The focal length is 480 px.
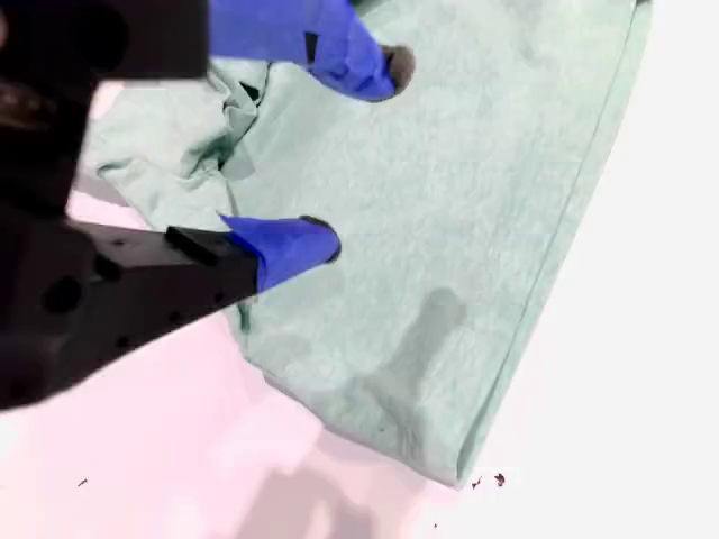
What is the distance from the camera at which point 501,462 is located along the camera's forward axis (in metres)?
0.138

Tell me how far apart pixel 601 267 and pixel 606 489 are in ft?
0.216

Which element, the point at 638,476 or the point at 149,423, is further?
the point at 149,423

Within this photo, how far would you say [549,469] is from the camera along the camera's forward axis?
132 mm

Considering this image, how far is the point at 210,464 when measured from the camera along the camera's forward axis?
18.5cm

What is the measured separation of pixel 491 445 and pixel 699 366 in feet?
0.194

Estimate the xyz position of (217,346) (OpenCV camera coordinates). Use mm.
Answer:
(-72, 41, 210)

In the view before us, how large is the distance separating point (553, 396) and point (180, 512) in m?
0.144

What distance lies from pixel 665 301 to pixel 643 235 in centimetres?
2.3

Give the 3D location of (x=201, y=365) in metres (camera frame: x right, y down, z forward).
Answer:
(-0.078, 0.050, 0.209)

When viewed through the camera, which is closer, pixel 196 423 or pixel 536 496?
pixel 536 496

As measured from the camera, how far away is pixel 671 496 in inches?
4.64

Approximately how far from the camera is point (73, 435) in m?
0.229

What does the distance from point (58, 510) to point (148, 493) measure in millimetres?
54

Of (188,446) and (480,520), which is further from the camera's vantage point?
(188,446)

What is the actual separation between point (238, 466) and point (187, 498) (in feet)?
0.083

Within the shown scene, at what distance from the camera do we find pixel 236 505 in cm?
17.3

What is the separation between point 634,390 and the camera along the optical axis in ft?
0.429

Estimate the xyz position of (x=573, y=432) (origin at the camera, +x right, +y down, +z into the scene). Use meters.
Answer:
(0.051, 0.051, 0.133)

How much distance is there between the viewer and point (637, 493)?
12.1 centimetres

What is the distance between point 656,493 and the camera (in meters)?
0.119
